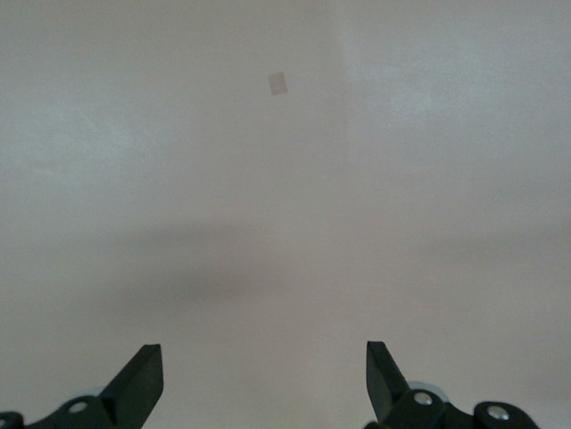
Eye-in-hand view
Q: Is distance camera to point (244, 278) smaller than 50 inches? True or false?
A: true
Q: Is point (258, 18) less than 12 inches from the camera? True or false?
A: false
Q: How far does the camera sit from point (542, 315)?
A: 22.3 inches
Q: I'd like the distance from the camera to point (169, 299).
A: 22.9 inches
Q: How far off is point (468, 159) from whoever took this picture?
A: 20.7 inches
Q: Give the depth of point (465, 233) relative to the camera.
A: 21.5 inches
Q: Estimate how far from the lens point (247, 93) is.
A: 20.3 inches
